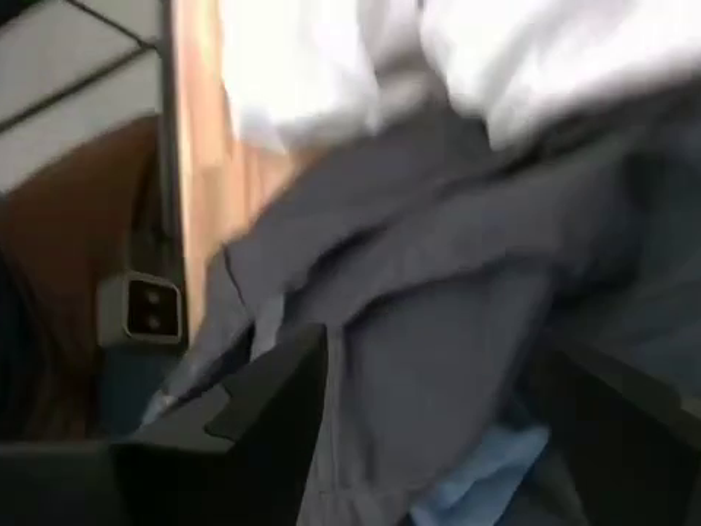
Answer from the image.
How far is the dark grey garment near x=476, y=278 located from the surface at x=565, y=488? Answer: 98 millimetres
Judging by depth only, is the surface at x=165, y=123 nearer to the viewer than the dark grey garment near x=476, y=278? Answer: No
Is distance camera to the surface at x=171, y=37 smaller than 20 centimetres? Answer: No
